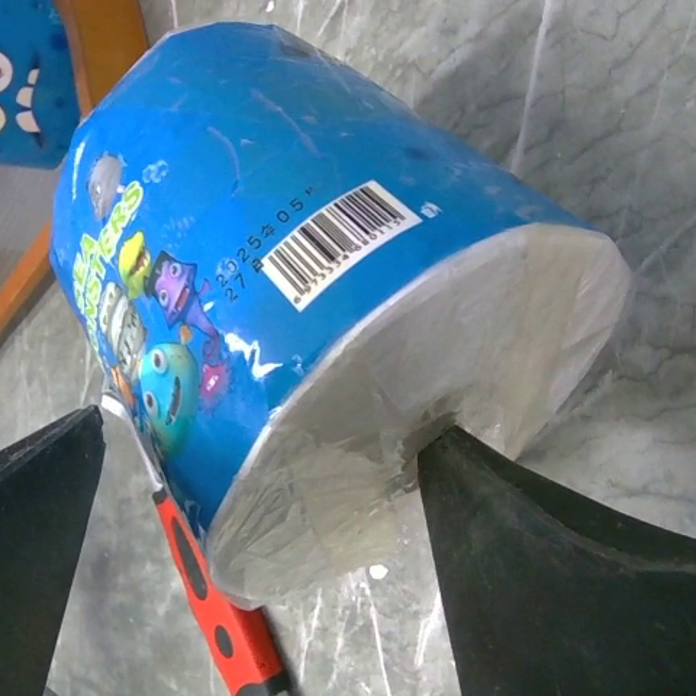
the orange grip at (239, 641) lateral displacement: left 1.1 centimetres
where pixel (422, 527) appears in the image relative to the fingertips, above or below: below
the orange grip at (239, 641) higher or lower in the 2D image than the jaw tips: lower
